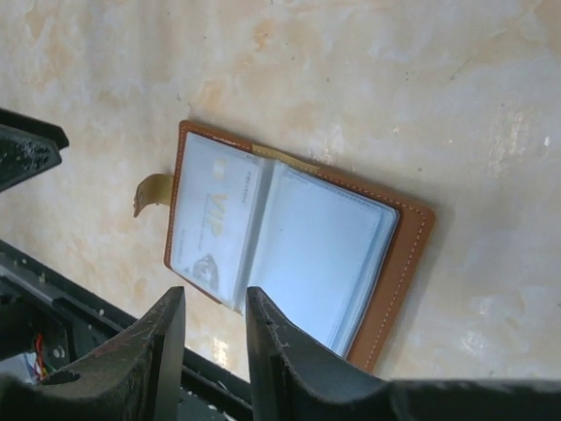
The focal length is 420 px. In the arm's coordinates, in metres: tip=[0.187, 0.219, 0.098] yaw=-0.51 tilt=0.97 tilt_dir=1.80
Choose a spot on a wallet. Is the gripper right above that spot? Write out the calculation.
Wallet: pixel (284, 227)
Spot straight below the gripper: (329, 254)
Offset right in the image ≈ -0.027 m
Offset up in the image ≈ 0.009 m
Image right, in the arm's axes = (cos(yaw), sin(yaw)) = (cos(-0.51), sin(-0.51)) = (0.873, -0.488)
Image up, in the arm's axes = (-sin(yaw), cos(yaw)) = (0.488, 0.873)
Move = offset right · image right + offset up · image up = -0.027 · (0.873, -0.488) + 0.009 · (0.488, 0.873) = (-0.019, 0.021) m
New position = tip + move = (0.187, 0.219) + (-0.019, 0.021) = (0.168, 0.240) m
Distance to move = √((-0.019)² + 0.021²) = 0.028 m
Lined up (within 0.02 m)? 0.028 ≥ 0.02, so no
